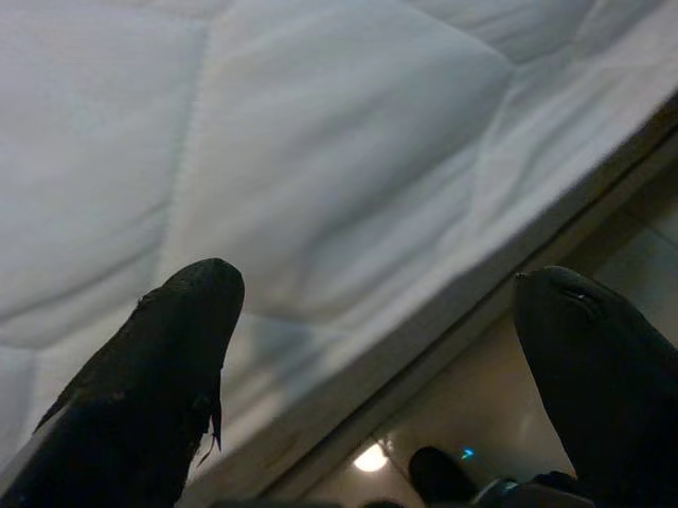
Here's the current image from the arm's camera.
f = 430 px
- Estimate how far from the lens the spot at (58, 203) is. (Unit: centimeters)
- Its depth is about 12 centimeters.
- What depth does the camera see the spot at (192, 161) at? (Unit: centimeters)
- Depth: 12 centimeters.
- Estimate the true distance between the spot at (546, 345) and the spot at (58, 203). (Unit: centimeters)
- roughly 12 centimeters
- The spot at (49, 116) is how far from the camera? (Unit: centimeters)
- Roughly 12 centimeters from the viewpoint.
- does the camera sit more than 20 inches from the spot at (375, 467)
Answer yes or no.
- Yes
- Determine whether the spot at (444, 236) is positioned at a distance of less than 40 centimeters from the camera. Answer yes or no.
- Yes
